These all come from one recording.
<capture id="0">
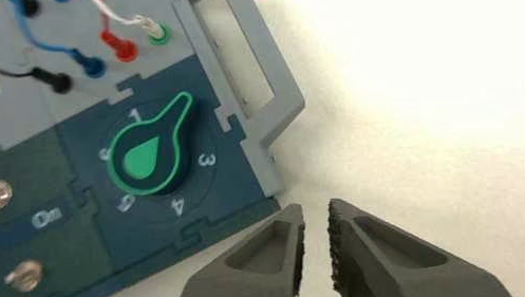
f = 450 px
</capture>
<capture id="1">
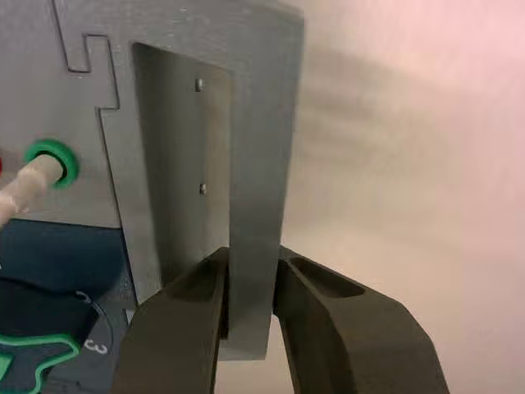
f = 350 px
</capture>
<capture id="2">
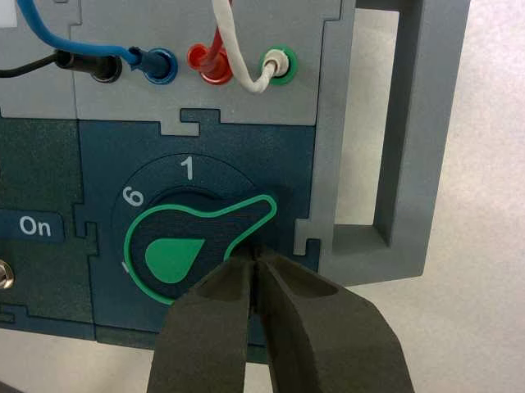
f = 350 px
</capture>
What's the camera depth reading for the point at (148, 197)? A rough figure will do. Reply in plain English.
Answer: The point at (148, 197) sits about 146 mm away.
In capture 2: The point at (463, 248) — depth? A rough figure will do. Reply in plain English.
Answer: 233 mm, roughly.
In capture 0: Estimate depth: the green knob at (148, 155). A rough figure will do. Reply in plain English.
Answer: Approximately 264 mm.
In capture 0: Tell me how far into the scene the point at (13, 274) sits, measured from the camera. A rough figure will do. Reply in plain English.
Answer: Maybe 283 mm.
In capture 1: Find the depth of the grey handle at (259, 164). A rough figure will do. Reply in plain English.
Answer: Looks like 87 mm.
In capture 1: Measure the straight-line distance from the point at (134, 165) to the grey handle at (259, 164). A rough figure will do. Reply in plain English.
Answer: The distance is about 34 mm.
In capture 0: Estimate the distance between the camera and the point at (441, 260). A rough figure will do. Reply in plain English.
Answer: Roughly 90 mm from the viewpoint.
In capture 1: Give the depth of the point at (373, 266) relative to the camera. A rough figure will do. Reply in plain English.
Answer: 223 mm, roughly.
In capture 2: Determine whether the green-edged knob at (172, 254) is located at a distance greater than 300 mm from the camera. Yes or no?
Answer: no
